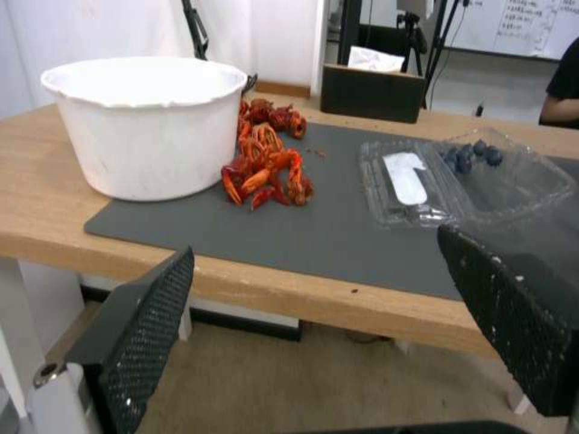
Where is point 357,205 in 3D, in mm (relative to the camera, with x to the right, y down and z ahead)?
(84, -14, 364)

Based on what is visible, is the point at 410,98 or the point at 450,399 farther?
the point at 450,399

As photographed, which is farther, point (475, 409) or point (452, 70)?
point (452, 70)

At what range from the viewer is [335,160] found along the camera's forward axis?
46.5cm

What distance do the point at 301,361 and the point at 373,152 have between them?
819 mm

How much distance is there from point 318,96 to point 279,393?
766 mm

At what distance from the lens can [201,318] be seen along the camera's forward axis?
4.010 ft

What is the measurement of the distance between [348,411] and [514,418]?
0.605m

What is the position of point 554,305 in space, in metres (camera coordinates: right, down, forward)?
(0.064, 0.015, 0.070)

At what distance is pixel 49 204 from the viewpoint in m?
0.319

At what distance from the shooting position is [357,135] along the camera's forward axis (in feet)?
1.891

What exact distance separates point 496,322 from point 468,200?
13.33 inches

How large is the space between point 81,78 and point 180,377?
0.903 metres

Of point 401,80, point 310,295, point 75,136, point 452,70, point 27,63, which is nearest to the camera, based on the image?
point 310,295

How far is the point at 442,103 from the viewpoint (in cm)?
279.6

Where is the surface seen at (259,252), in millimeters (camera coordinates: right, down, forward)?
(-29, 23, 282)

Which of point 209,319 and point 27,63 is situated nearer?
point 27,63

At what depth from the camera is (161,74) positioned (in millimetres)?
451

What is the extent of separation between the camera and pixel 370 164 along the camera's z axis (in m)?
0.464

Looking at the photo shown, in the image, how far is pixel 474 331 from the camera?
23.4 centimetres

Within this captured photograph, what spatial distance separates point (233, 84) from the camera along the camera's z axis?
41.5cm

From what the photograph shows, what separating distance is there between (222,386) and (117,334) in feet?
3.544

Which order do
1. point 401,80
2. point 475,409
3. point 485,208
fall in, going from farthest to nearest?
point 475,409 → point 401,80 → point 485,208
